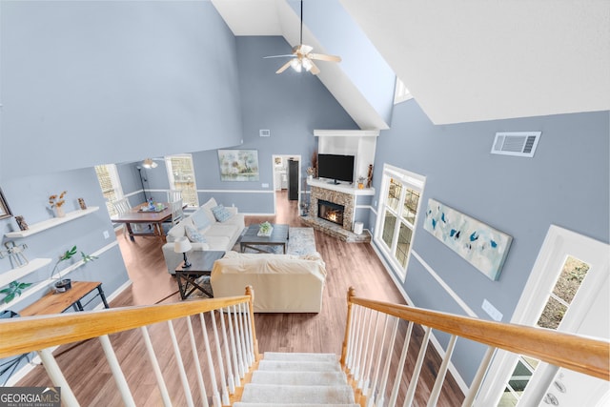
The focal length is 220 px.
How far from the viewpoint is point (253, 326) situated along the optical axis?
7.55 ft

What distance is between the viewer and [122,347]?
2775 millimetres

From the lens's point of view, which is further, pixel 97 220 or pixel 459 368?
pixel 97 220

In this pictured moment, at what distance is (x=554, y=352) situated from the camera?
0.53 meters

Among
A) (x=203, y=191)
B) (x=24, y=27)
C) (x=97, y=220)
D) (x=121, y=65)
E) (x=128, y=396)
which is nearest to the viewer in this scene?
(x=128, y=396)

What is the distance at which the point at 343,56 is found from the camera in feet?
13.3

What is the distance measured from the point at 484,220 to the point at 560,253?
63cm

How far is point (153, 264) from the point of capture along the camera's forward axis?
4609mm

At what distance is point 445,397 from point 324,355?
1.33 m

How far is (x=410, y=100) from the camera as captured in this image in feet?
12.4

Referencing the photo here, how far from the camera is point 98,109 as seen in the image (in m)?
2.14

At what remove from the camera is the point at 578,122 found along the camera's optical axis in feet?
4.95

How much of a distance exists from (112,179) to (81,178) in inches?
138

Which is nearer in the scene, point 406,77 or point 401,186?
point 406,77

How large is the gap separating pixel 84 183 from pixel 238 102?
13.5 ft

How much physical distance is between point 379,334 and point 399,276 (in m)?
1.23

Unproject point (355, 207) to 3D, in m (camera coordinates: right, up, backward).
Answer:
(1.33, -0.10, -5.73)

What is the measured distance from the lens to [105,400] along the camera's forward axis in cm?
223

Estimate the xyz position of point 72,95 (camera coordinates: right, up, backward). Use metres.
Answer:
(-2.07, 0.96, -1.93)

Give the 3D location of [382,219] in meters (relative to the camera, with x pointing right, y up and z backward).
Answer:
(1.86, -0.39, -5.18)

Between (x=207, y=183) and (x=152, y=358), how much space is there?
22.8ft

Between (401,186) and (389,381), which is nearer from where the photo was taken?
(389,381)

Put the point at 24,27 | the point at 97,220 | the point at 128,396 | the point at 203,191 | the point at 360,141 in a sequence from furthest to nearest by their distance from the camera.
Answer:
the point at 203,191
the point at 360,141
the point at 97,220
the point at 24,27
the point at 128,396
